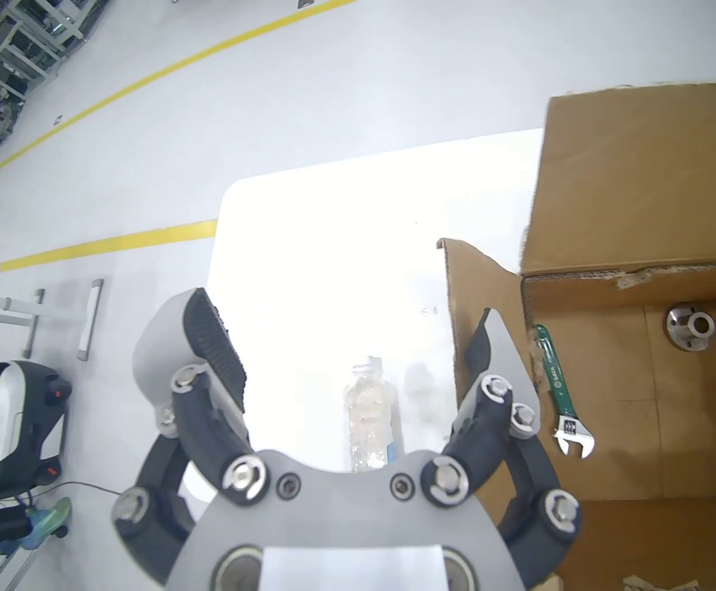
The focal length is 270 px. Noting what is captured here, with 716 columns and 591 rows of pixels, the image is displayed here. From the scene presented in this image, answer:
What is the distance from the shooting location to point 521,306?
209 millimetres

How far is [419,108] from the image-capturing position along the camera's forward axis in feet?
3.94

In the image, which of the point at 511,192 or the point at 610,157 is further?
the point at 511,192

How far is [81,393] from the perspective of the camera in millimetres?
1392

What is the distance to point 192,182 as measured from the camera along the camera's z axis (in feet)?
4.96

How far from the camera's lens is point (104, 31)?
251.1cm

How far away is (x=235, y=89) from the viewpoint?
1.59 meters

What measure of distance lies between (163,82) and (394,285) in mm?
2597

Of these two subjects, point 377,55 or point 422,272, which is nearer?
point 422,272

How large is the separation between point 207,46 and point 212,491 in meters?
2.69

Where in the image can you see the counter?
(335, 235)

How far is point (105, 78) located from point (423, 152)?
340.4cm

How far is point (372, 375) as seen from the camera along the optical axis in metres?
0.38

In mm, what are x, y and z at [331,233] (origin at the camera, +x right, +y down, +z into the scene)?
(-29, -112, 459)

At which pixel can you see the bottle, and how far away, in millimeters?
(369,414), 371 millimeters

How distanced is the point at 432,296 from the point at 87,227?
7.781ft

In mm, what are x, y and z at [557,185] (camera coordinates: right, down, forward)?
(132, -72, 162)

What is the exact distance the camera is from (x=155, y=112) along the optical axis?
178.6cm
